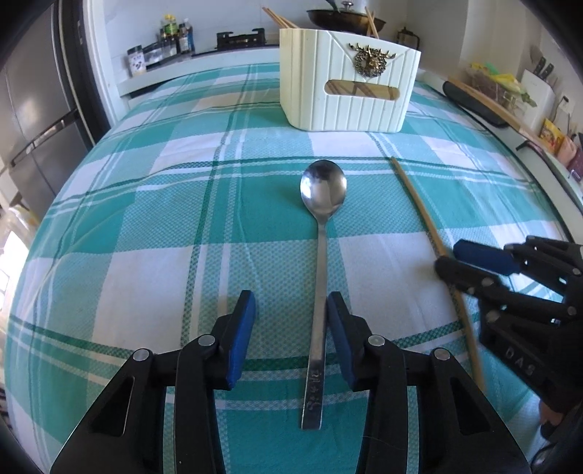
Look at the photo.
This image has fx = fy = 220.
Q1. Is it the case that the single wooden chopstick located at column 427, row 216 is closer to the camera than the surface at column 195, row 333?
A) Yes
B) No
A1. B) No

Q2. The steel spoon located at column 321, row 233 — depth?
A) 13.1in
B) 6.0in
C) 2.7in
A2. B) 6.0in

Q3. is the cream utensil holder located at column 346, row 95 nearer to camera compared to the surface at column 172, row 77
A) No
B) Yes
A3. B) Yes

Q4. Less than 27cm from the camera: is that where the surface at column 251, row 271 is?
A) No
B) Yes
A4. B) Yes

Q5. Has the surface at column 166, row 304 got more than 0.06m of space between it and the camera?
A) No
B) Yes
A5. B) Yes

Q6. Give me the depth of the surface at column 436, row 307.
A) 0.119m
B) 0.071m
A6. A) 0.119m

